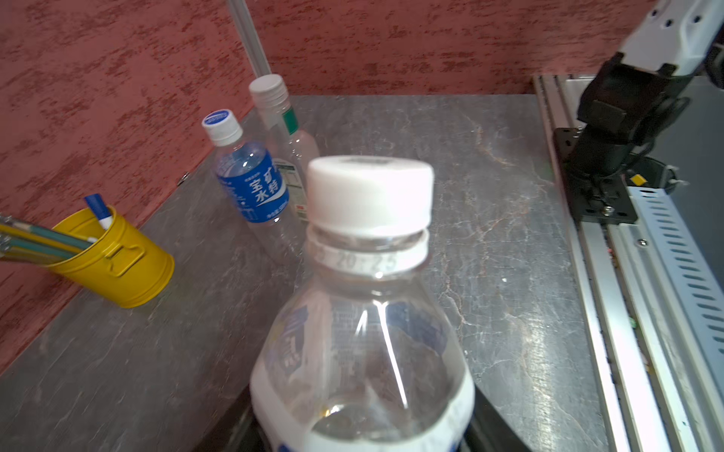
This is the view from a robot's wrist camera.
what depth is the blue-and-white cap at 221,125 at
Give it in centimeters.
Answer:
It's 24.2 centimeters away.
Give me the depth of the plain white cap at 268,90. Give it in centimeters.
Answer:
Estimated at 28.2 centimeters.
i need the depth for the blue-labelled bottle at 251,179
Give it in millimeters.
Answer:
Roughly 271 millimeters.
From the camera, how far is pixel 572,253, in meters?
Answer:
Somewhere near 0.332 meters.
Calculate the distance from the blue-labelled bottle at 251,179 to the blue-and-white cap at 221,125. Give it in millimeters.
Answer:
Best guess: 55 millimeters.
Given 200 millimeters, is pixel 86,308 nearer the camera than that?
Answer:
no
